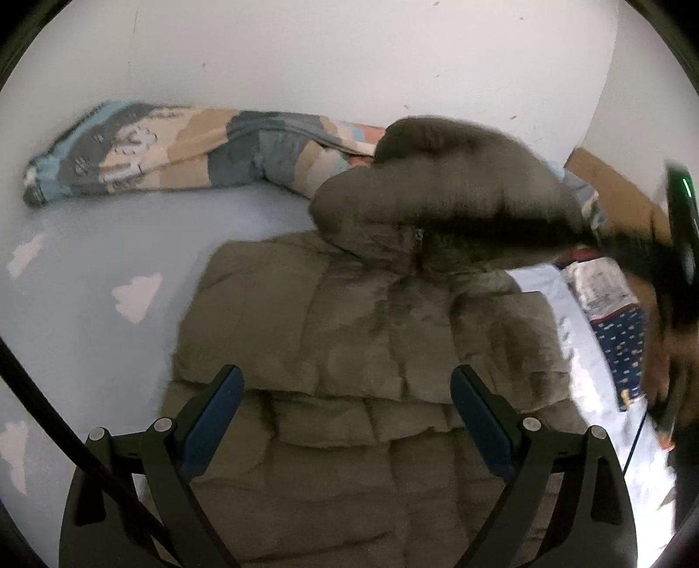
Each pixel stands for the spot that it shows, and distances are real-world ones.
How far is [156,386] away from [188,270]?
172 millimetres

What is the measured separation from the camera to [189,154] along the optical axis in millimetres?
410

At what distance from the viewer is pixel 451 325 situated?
0.849 ft

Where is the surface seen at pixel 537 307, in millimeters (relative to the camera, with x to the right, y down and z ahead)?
(301, 25, 351)

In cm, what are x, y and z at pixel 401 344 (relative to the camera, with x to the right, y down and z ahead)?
(4.5, 4.3, 21.8)

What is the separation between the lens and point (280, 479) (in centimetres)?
16.0

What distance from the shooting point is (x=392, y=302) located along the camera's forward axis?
10.18 inches

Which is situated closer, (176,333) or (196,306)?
(196,306)

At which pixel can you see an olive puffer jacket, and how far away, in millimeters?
(376,350), 211 millimeters

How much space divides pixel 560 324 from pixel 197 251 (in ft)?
2.262

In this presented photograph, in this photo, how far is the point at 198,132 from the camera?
17.01 inches

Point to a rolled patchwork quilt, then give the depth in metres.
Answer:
(184, 153), 0.406 metres

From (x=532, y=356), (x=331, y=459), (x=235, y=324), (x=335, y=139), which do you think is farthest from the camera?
(x=335, y=139)

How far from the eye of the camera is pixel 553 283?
22.03 inches

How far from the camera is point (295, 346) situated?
8.08 inches

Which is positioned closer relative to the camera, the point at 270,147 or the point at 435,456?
the point at 435,456

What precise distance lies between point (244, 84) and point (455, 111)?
2.469 ft

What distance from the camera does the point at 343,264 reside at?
0.974ft

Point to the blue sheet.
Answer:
(88,271)
